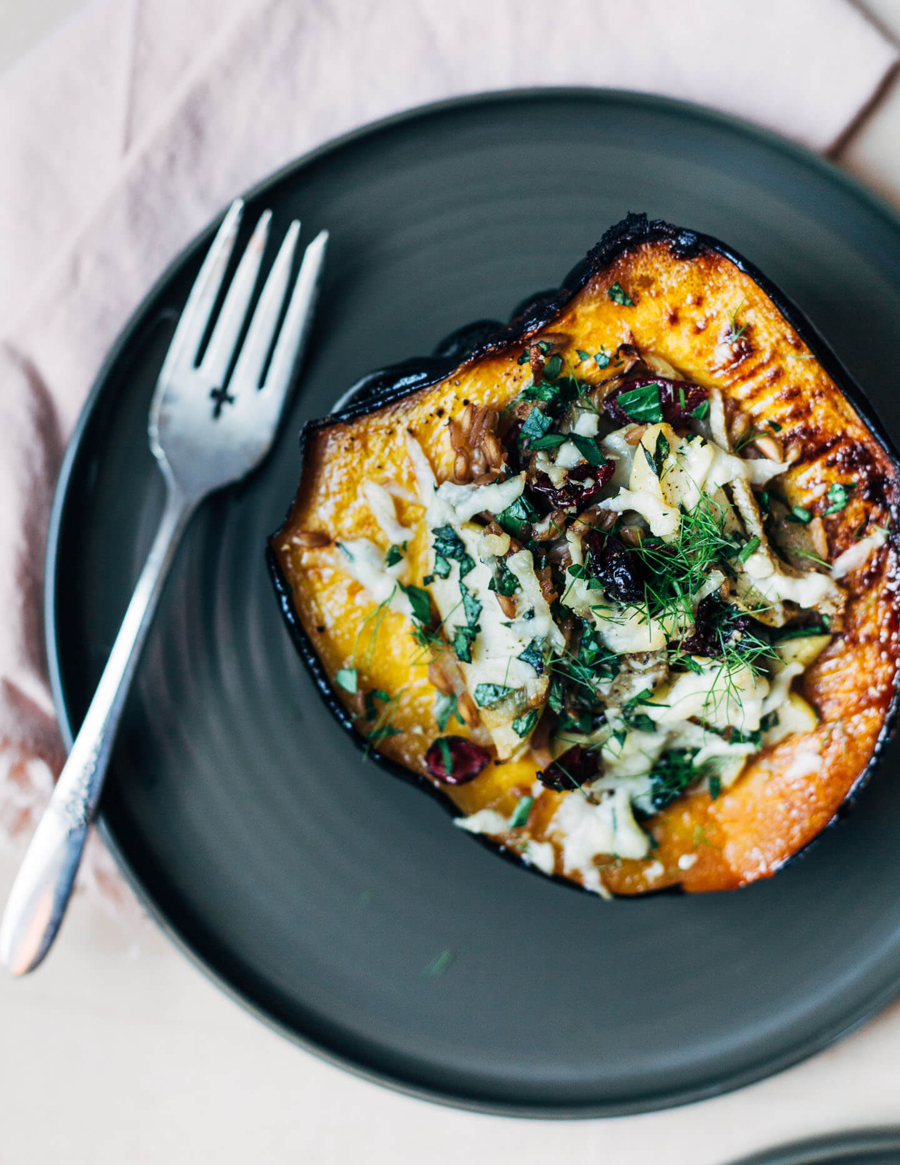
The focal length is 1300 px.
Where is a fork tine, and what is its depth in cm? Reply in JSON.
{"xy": [204, 294], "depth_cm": 29.8}
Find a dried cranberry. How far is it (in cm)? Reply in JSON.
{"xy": [665, 400], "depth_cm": 25.8}
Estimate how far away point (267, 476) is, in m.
0.306
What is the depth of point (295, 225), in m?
0.298
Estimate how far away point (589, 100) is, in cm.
29.8
